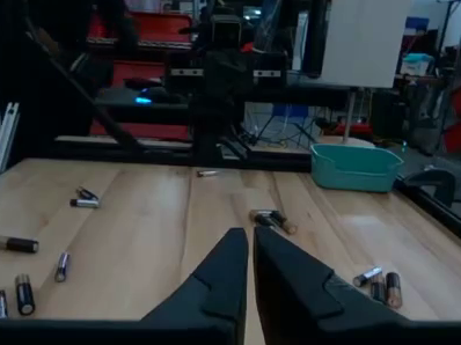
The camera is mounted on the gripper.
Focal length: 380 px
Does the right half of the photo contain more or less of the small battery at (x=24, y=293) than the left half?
Less.
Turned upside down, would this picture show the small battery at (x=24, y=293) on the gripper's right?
Yes.
